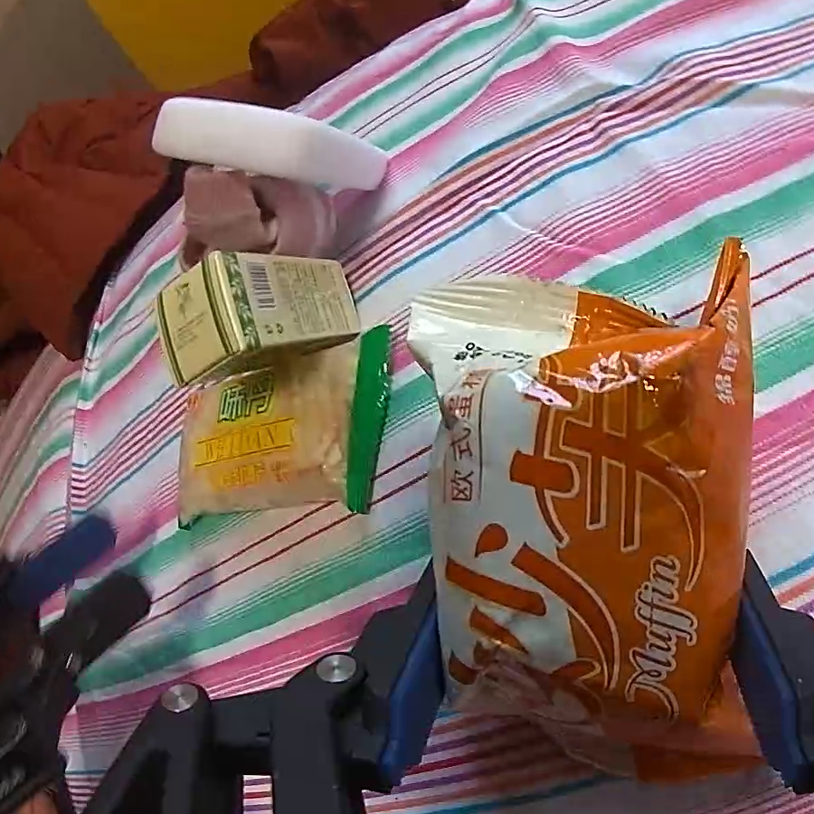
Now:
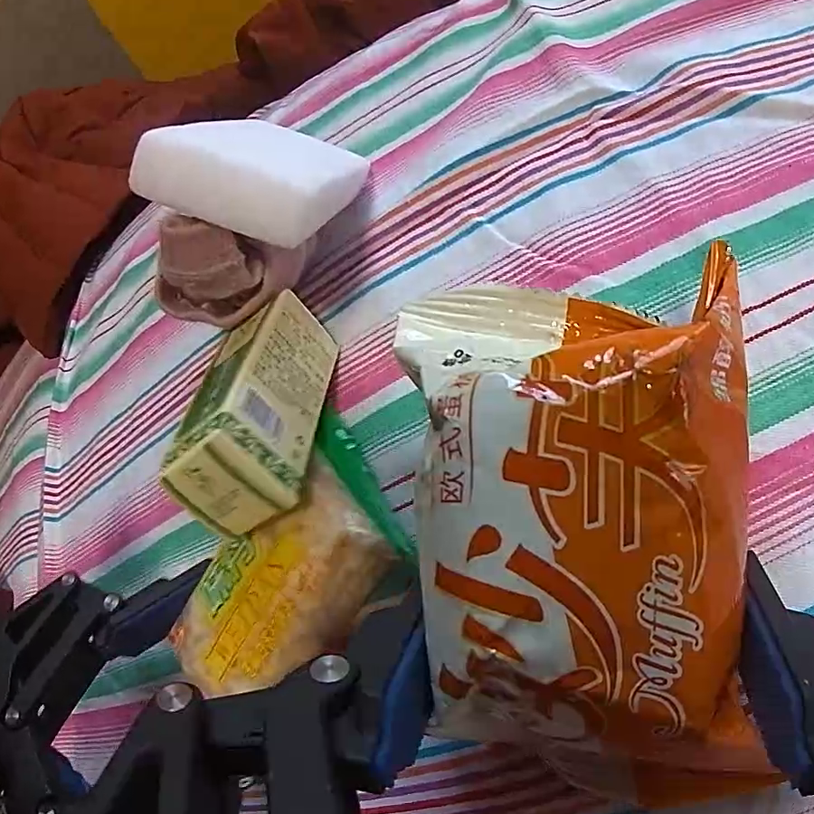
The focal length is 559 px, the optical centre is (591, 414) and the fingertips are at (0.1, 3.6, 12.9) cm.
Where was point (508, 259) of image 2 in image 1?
[521, 243]
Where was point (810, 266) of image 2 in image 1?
[804, 239]
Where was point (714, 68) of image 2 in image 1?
[710, 60]
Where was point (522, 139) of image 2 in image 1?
[531, 133]
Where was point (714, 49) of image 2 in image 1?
[710, 42]
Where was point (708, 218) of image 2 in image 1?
[707, 198]
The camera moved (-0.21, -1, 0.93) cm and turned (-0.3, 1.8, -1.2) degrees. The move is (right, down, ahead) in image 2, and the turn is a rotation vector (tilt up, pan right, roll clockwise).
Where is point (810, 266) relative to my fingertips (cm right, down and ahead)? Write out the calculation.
Match in image 1: (804, 239)
Lens distortion: too large to triangulate
Depth by eye ≈ 14.2 cm
Right of the camera ≈ 6.1 cm
Down from the camera ≈ -4.1 cm
Offset = (right, down, depth) − fingertips = (6.1, -4.1, 14.2) − (0.1, 3.6, 12.9) = (6.0, -7.7, 1.3) cm
If I closed now, would that point be between the fingertips? no
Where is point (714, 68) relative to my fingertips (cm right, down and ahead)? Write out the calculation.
Match in image 1: (710, 60)
Lens distortion: too large to triangulate
Depth by eye ≈ 17.2 cm
Right of the camera ≈ 4.5 cm
Down from the camera ≈ -12.6 cm
Offset = (right, down, depth) − fingertips = (4.5, -12.6, 17.2) − (0.1, 3.6, 12.9) = (4.4, -16.2, 4.3) cm
If I closed now, would that point be between the fingertips? no
